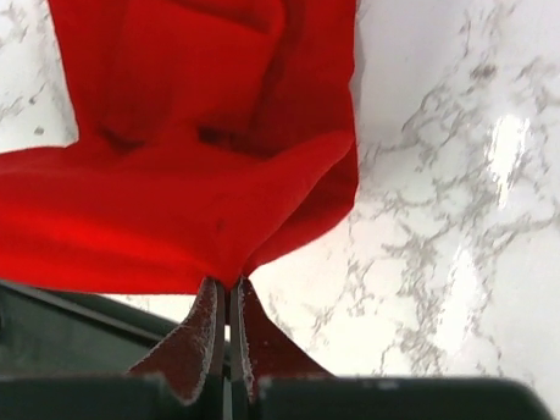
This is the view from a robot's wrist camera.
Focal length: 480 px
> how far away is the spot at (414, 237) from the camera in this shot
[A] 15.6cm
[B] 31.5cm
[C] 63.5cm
B
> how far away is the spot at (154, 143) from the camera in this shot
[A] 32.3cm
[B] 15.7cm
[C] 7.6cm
A
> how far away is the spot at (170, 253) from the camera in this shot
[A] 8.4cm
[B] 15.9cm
B
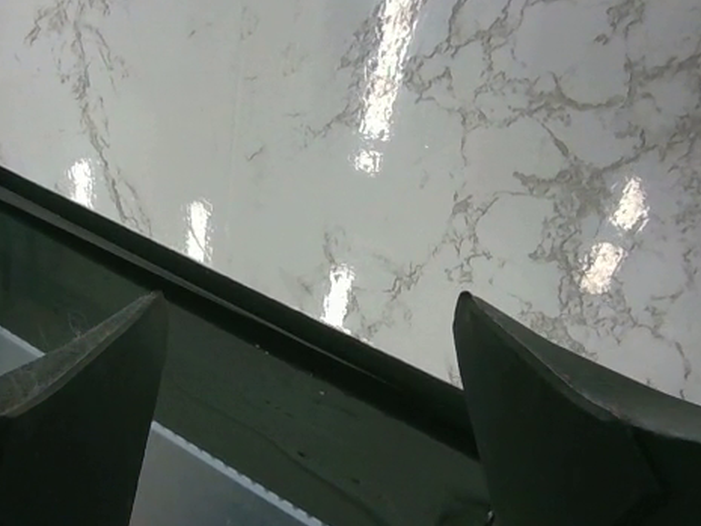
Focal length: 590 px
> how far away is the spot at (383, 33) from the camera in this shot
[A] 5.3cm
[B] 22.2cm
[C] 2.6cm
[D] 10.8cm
B
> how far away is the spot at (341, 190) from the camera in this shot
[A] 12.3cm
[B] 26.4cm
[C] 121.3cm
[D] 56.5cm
B
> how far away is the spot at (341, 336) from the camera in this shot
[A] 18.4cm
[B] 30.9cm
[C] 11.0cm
B
